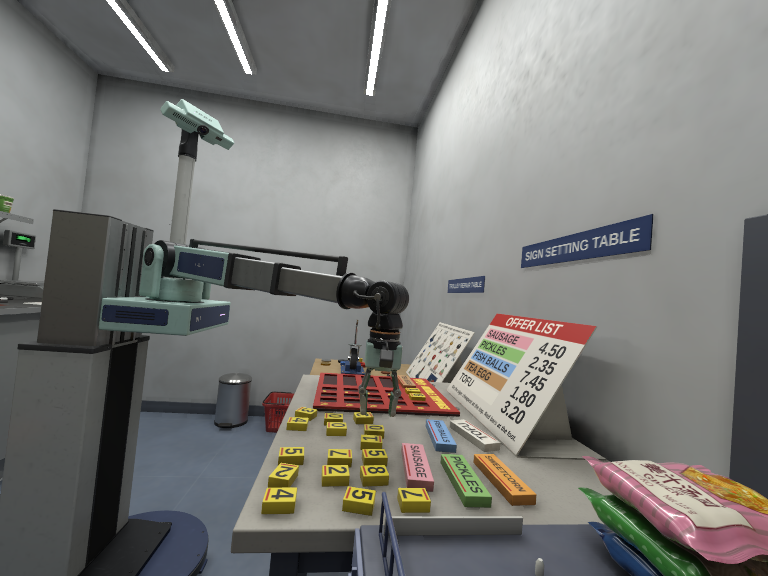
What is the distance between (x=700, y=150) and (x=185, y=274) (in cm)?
120.5

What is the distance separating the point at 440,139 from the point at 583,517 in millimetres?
2197

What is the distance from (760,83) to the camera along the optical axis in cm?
46.9

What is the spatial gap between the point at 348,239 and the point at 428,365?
1.790 m

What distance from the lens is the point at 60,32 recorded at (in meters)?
2.227

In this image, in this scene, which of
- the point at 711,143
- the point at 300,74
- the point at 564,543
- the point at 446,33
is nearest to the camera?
the point at 564,543

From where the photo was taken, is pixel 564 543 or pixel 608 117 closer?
pixel 564 543

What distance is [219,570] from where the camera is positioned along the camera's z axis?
1254 millimetres

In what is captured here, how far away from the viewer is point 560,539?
37.5 cm

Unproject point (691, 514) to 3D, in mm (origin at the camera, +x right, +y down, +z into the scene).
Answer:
(262, 193, 272)

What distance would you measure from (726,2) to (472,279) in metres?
1.009

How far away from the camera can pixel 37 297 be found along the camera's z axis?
198.0cm

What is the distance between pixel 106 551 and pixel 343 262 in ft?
3.943

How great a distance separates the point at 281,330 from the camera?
2821mm

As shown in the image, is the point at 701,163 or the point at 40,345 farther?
the point at 40,345

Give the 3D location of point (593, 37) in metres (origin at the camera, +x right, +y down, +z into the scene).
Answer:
(0.537, -0.642, 0.821)

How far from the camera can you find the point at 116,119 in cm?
266.9

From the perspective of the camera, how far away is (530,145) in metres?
1.065

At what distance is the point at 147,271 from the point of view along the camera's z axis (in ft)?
3.157

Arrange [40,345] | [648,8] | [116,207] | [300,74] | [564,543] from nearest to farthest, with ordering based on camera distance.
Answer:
[564,543], [648,8], [40,345], [300,74], [116,207]

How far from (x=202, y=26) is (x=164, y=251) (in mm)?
1978

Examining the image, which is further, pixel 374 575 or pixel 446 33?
pixel 446 33

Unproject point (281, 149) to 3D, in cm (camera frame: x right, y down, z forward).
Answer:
(-91.1, -123.2, 284.8)
